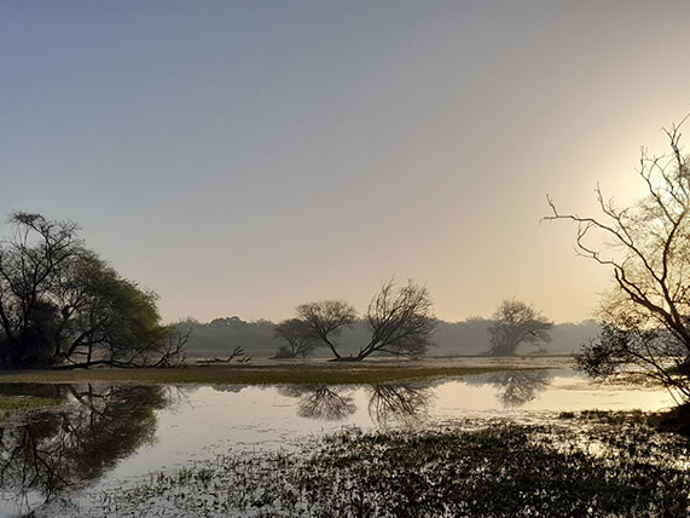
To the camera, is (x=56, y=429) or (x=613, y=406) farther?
(x=613, y=406)

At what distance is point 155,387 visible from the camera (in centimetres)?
4501

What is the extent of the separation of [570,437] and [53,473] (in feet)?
49.2

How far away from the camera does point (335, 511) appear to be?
11357mm

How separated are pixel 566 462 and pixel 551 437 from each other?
488 centimetres

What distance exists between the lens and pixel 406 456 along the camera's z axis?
55.0ft

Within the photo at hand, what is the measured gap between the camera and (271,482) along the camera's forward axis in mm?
13844

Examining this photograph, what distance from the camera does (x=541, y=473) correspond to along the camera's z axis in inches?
565

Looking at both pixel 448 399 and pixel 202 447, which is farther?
pixel 448 399

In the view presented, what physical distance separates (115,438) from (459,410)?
15.4 metres

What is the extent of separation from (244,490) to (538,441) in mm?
10152

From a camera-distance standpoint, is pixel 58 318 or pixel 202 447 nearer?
pixel 202 447

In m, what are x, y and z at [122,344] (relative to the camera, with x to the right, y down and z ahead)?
(-27.36, 10.48, 78.35)

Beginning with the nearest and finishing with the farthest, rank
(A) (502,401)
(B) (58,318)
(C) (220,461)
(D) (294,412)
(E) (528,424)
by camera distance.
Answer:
(C) (220,461), (E) (528,424), (D) (294,412), (A) (502,401), (B) (58,318)

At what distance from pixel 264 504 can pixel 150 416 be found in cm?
1686

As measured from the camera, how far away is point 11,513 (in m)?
11.7

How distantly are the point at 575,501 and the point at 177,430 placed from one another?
49.6 feet

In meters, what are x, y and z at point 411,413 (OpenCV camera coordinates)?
(2.87, 6.71, 28.37)

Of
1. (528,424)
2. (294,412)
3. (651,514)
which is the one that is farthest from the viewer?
(294,412)

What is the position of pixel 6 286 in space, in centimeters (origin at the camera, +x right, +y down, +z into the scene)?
(-3938, 317, 7350)

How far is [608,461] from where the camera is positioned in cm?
1608

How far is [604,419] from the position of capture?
25.4 m

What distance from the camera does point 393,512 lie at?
36.9ft
